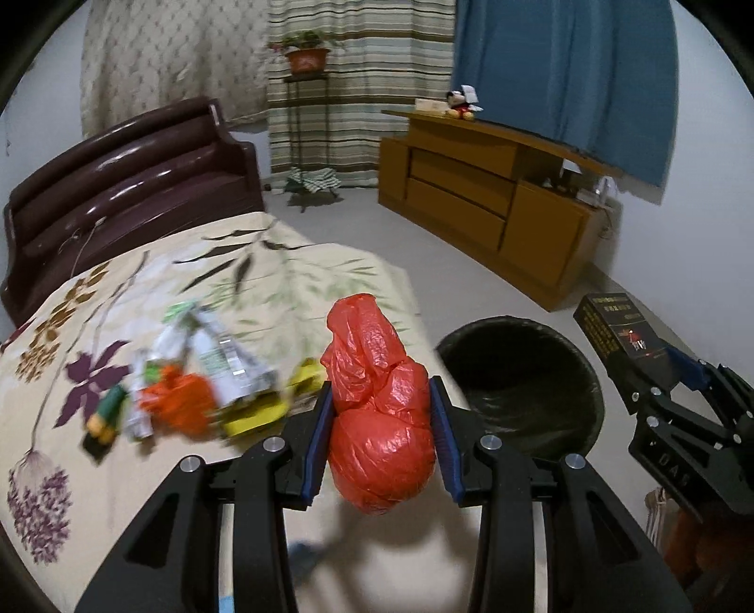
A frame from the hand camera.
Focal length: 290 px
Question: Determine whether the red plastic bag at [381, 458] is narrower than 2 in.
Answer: Yes.

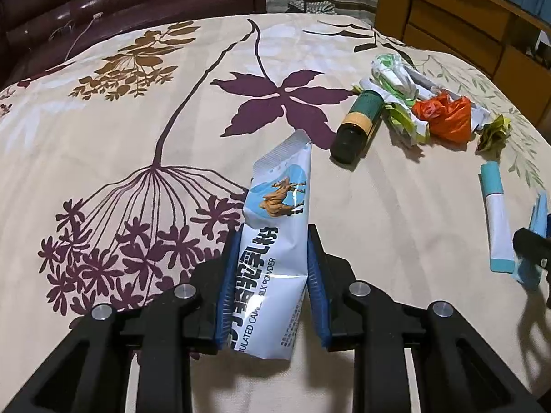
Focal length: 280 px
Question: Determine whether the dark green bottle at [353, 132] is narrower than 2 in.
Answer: Yes.

